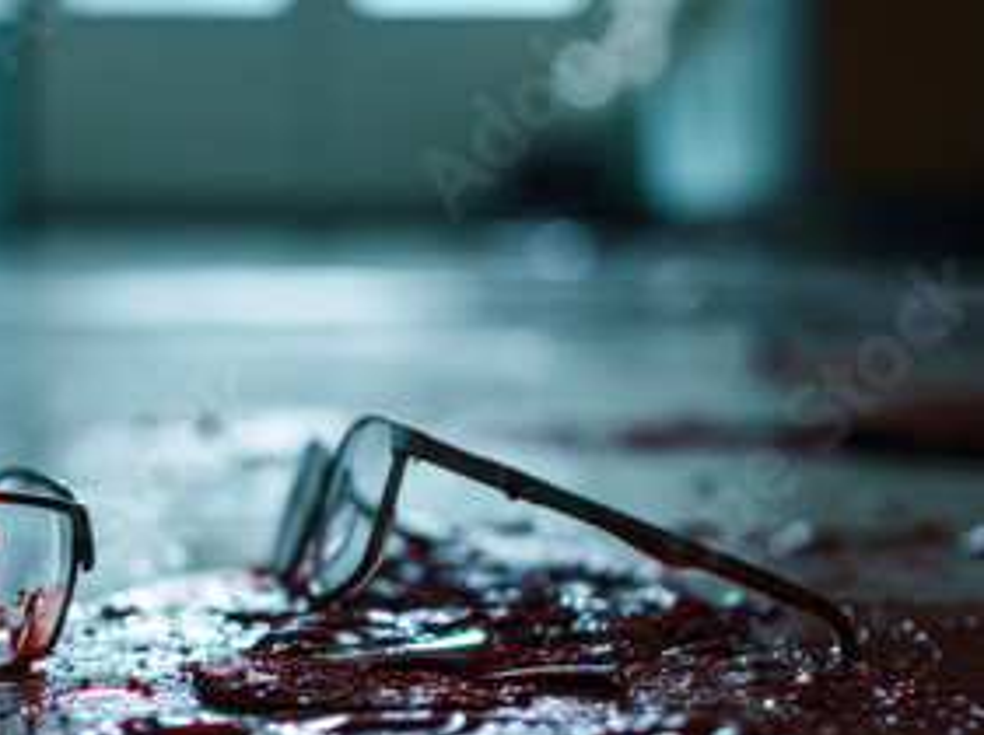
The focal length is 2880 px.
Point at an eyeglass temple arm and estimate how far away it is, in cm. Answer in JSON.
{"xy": [642, 537], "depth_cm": 56.1}
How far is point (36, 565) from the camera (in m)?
0.590
